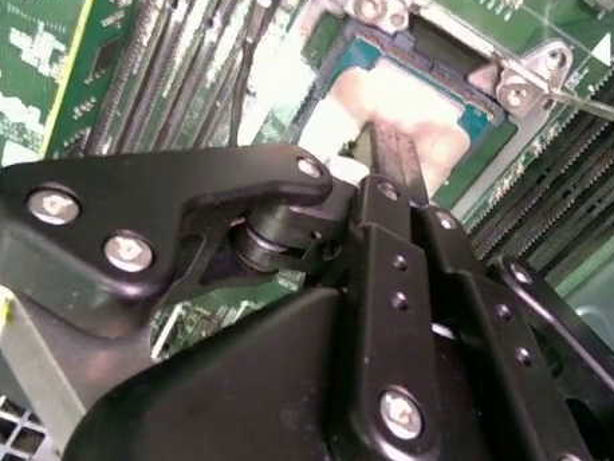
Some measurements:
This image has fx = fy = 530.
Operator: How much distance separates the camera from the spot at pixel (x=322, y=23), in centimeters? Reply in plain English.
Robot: The z-distance from the camera to the spot at pixel (x=322, y=23) is 14.0 centimeters.
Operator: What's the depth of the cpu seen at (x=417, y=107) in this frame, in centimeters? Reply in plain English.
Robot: Along the camera's viewing axis, the cpu seen at (x=417, y=107) is 14.5 centimeters out.
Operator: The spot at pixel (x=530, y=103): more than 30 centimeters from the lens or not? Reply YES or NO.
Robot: NO.
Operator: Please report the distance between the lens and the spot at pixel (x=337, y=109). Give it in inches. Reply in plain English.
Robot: The spot at pixel (x=337, y=109) appears at a camera distance of 5.8 inches.
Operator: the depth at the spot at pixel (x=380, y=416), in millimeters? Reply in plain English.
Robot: From where the picture was taken, the spot at pixel (x=380, y=416) is about 63 millimeters away.
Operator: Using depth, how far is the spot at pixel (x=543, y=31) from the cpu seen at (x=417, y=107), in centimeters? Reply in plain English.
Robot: From the spot at pixel (x=543, y=31) to the cpu seen at (x=417, y=107) it is 3.9 centimeters.
